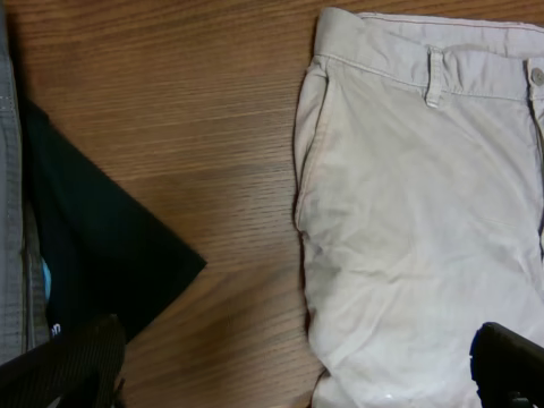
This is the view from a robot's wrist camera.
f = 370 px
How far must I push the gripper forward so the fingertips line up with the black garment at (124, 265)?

Something like 0.178 m.

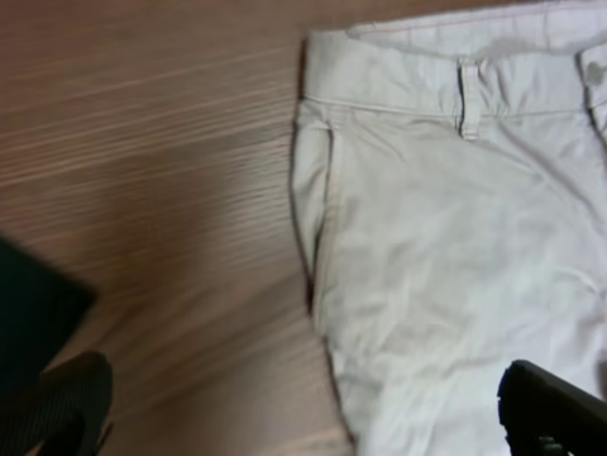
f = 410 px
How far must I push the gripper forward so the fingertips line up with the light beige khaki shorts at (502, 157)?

Something like 0.224 m.

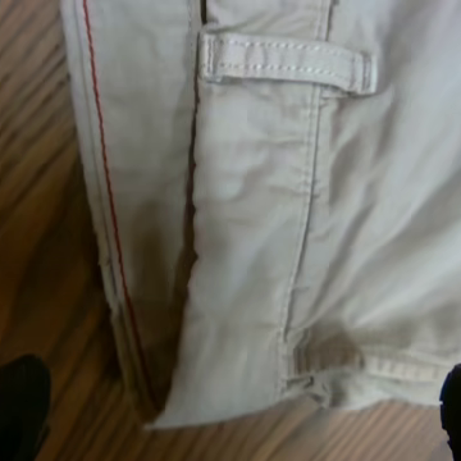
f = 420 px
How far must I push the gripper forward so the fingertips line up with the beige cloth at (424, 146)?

Something like 0.067 m.

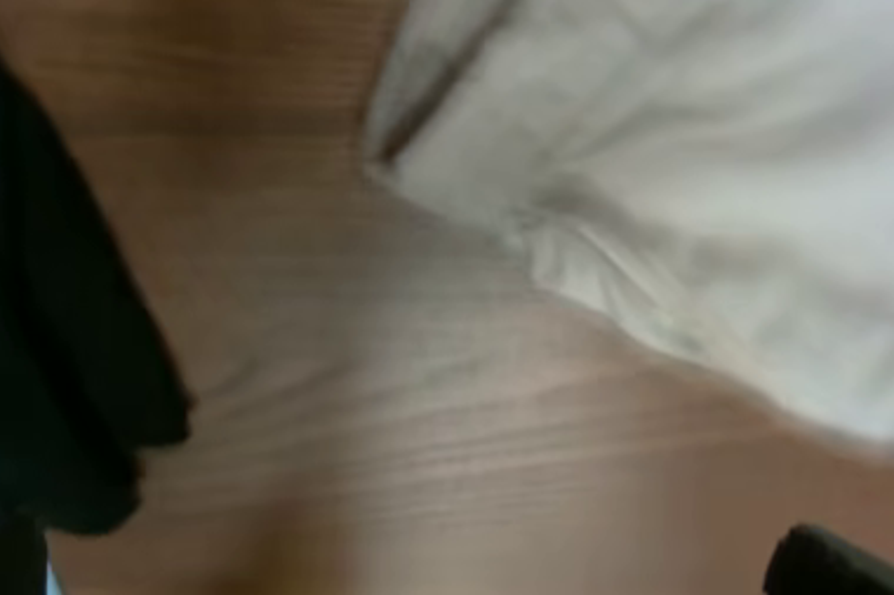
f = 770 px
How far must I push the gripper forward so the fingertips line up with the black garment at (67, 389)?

Something like 0.143 m.

